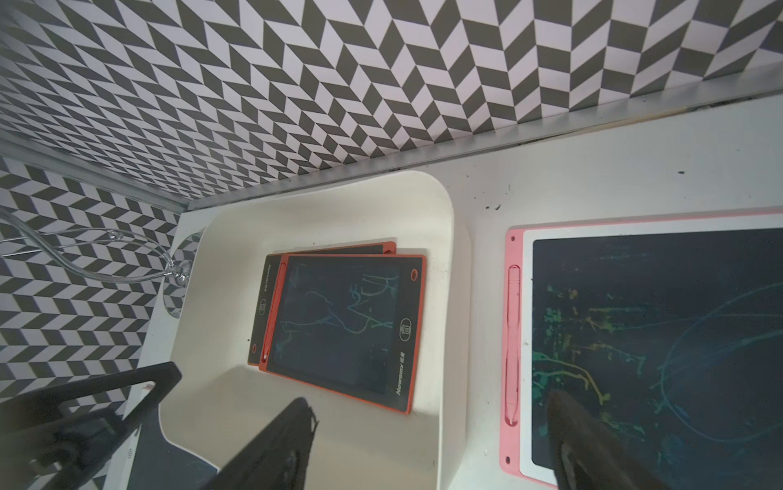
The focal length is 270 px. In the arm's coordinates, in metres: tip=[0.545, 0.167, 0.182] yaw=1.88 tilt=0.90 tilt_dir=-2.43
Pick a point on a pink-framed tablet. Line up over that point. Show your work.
Pink-framed tablet: at (635, 339)
Going straight down, the gripper lands at: (490, 379)
Error right in the picture ≈ 0.107 m
Error up in the picture ≈ 0.029 m
Picture right, in the arm's axes = (cos(yaw), sin(yaw)) = (cos(1.88), sin(1.88)) = (-0.304, 0.953)
Picture up, in the arm's axes = (-sin(yaw), cos(yaw)) = (-0.953, -0.304)
Move = error right × picture right + error up × picture up = 0.107 × (-0.304, 0.953) + 0.029 × (-0.953, -0.304) = (-0.060, 0.093) m
Goal = tip + move = (0.545, 0.167) + (-0.060, 0.093) = (0.485, 0.260) m
Length of the move = √((-0.060)² + 0.093²) = 0.111 m
Lined up before the move (within 0.02 m)? 0.111 ≥ 0.02, so no
